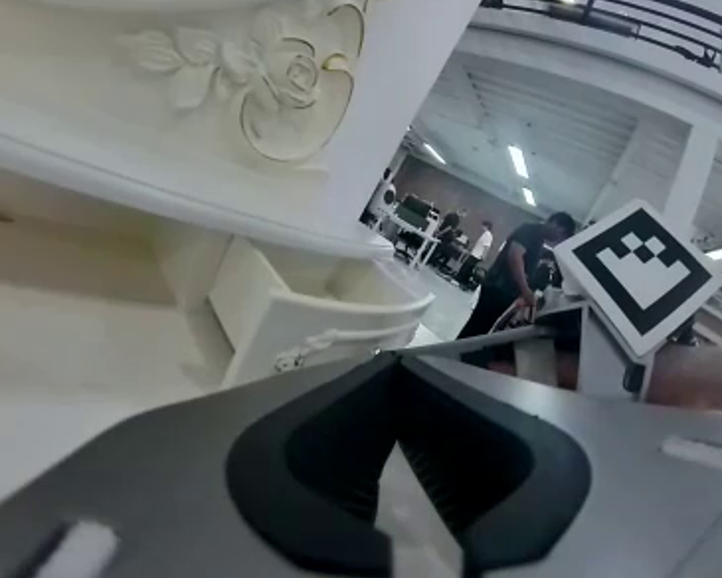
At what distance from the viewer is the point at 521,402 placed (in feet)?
0.247

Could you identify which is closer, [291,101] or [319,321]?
[319,321]

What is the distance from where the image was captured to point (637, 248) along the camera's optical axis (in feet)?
0.344

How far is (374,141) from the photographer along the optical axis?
41.1 centimetres

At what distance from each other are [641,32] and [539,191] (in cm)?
260.4

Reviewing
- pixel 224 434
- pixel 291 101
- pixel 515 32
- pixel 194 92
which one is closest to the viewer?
pixel 224 434

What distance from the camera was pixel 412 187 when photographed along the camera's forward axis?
4.793 m

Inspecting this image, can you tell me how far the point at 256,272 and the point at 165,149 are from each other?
0.471ft

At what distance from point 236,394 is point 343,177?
371mm

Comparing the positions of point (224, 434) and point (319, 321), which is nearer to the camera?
point (224, 434)

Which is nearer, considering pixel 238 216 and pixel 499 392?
pixel 499 392

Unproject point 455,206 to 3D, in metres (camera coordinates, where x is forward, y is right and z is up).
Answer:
(4.507, 1.529, 1.291)

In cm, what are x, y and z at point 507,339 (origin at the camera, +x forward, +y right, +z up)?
(13.7, 7.0, -2.7)

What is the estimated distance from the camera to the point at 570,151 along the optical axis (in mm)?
2808

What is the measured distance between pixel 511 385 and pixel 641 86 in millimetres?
2713

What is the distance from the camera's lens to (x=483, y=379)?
92 millimetres

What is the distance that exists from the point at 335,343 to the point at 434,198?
16.148ft

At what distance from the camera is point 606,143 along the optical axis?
7.567ft

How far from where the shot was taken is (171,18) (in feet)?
0.456

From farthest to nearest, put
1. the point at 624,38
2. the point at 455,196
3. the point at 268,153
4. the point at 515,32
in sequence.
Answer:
the point at 455,196, the point at 515,32, the point at 624,38, the point at 268,153

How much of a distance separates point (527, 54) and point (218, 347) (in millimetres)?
2845

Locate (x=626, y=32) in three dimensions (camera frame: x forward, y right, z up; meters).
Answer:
(1.357, 2.312, 2.100)

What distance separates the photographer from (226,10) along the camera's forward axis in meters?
0.156
